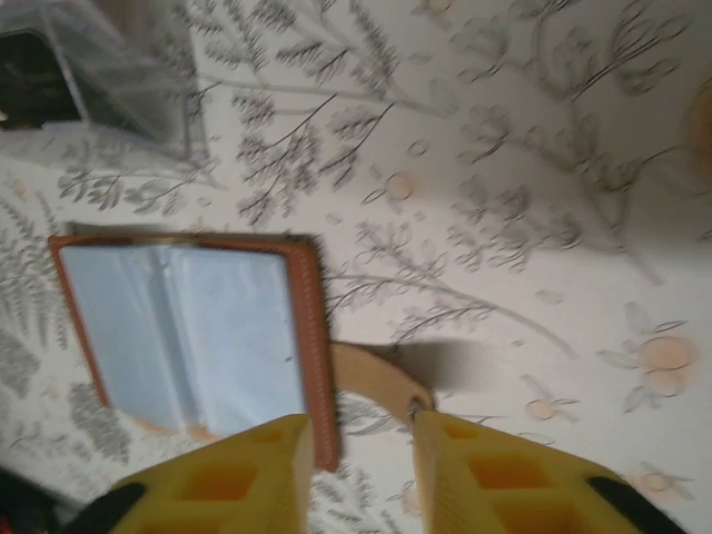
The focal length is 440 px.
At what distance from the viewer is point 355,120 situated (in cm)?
14.3

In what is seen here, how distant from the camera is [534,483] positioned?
2.64 inches

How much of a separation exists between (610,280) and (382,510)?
0.465ft

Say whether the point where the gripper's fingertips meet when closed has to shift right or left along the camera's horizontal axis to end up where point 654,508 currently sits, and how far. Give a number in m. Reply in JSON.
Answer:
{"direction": "right", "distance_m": 0.037}

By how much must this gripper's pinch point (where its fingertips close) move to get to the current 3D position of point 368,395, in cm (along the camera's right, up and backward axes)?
(0.3, -1.6, -8.0)

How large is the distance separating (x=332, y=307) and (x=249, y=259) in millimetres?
37

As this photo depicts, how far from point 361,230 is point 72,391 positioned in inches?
9.73

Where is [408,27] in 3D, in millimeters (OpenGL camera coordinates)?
(15, 71, -127)

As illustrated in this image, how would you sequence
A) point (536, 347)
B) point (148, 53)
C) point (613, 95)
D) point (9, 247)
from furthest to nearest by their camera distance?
1. point (9, 247)
2. point (148, 53)
3. point (536, 347)
4. point (613, 95)

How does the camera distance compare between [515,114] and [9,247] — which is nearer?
[515,114]

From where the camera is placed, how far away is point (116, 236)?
213 millimetres

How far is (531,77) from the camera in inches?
4.65

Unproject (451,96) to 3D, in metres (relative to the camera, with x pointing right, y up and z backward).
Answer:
(0.027, 0.050, -0.128)

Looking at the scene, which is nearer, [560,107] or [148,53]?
[560,107]

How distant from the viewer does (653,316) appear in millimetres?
124

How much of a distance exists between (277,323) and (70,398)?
0.210 metres

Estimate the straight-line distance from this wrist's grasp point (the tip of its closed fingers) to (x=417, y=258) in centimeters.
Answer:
7.0

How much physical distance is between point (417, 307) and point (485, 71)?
7.9cm

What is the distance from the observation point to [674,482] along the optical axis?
0.136 meters

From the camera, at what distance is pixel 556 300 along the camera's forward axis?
0.440 ft

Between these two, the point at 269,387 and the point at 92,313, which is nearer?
the point at 269,387

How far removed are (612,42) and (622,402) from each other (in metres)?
0.104

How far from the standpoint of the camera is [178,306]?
0.626ft

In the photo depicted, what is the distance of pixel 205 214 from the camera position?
184 mm

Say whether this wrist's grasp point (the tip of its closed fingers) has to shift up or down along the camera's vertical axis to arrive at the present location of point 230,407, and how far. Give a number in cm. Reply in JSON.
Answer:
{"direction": "down", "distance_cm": 2.9}

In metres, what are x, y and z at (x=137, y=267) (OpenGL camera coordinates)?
(-0.098, 0.000, -0.191)

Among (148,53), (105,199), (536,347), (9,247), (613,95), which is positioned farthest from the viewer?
(9,247)
